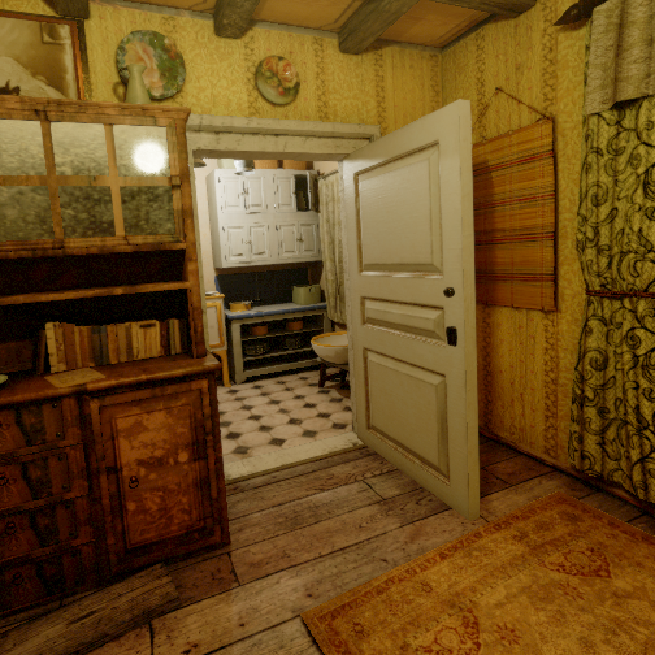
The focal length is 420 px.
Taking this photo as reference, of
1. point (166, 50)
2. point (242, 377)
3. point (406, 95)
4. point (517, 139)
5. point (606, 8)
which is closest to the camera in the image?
point (606, 8)

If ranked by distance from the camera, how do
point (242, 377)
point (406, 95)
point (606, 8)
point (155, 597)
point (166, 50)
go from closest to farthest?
point (155, 597) < point (606, 8) < point (166, 50) < point (406, 95) < point (242, 377)

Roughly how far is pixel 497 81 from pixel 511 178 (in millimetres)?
661

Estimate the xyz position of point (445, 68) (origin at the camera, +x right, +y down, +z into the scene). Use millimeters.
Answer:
(877, -1957, 3072)

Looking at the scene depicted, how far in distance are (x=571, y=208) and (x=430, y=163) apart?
2.99ft

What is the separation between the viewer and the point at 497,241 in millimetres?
2887

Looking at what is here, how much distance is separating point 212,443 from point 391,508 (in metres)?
1.10

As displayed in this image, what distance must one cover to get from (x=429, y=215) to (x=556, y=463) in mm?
1791

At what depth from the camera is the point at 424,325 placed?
2.39 metres

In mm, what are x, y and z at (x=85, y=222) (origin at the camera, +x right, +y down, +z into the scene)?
(-1118, -483, 1794)

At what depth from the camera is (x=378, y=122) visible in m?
2.92

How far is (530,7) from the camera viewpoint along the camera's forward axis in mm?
2428

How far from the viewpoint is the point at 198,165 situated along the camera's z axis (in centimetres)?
351

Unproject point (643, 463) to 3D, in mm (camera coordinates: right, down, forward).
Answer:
(1532, 650, 2233)

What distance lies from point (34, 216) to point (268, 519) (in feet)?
6.40

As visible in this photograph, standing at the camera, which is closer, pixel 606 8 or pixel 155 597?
pixel 155 597

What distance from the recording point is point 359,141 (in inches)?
111

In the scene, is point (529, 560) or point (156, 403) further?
point (529, 560)

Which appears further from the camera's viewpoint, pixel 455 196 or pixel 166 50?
pixel 166 50

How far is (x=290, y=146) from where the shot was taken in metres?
2.61

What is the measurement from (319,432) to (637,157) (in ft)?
8.78

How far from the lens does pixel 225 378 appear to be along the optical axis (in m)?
4.72

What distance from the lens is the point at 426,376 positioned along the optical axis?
96.5 inches
